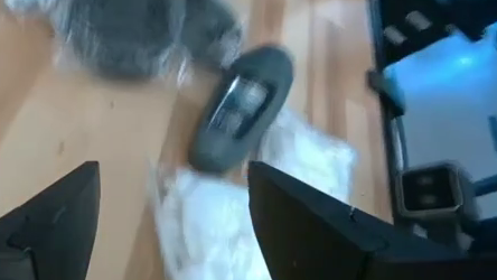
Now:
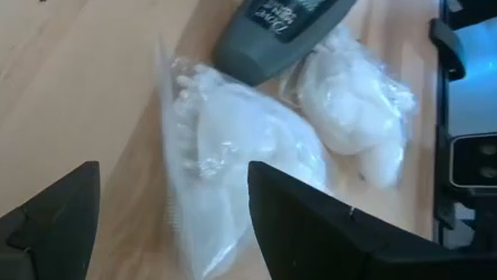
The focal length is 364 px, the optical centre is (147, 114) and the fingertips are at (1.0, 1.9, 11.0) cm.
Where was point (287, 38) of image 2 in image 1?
[239, 136]
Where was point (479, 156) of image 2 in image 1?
[421, 186]
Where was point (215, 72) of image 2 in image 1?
[190, 173]
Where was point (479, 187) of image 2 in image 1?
[428, 211]
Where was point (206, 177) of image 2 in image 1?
[193, 257]
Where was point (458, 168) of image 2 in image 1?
[407, 198]
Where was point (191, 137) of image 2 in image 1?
[179, 227]
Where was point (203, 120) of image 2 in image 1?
[185, 213]
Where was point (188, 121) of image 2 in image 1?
[175, 215]
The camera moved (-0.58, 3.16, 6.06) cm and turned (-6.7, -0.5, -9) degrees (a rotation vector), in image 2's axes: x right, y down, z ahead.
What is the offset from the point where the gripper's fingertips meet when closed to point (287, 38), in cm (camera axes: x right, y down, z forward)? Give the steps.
Same point in image 1: (239, 136)
Lens distortion: small
With the camera's turn undone = (239, 136) rotated by (6.7, 0.5, 9) degrees = (241, 108)
Disparity in y = 108 - 38 = 70 px
Pixels from centre = 108 - 114 = -6 px
Depth = (focal length · move down - pixels from centre · move ahead) / disparity = (364 · 3.16 - (-6) · 6.06) / 70 = (1150.24 - (-36.36)) / 70 = 1186.6 / 70 = 17.0 cm
Right of the camera = (x - centre x) · depth / focal length = (287 - 147) · 17.0 / 364 = 6.5 cm
Down from the camera = (y - centre y) · depth / focal length = (38 - 114) · 17.0 / 364 = -3.5 cm
From the fingertips = (right, down, depth) - fingertips = (6.5, -3.5, 17.0) - (1.0, 1.9, 11.0) = (5.5, -5.4, 6.0) cm
Is that point where the fingertips would close? no
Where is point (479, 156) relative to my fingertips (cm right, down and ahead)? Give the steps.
Same point in image 1: (421, 186)
Lens distortion: small
With the camera's turn undone = (421, 186) rotated by (6.7, 0.5, 9) degrees = (409, 184)
Disparity in x = 409 - 479 = -70 px
Pixels from centre = 409 - 147 = 262 px
Depth = (focal length · move right - pixels from centre · move ahead) / disparity = (364 · (-0.58) - 262 · 6.06) / (-70) = (-211.12 - 1587.72) / (-70) = -1798.84 / (-70) = 25.7 cm
Right of the camera ≈ 23.8 cm
Down from the camera ≈ 3.0 cm
From the fingertips = (right, down, depth) - fingertips = (23.8, 3.0, 25.7) - (1.0, 1.9, 11.0) = (22.8, 1.1, 14.7) cm
Is that point where the fingertips would close? no
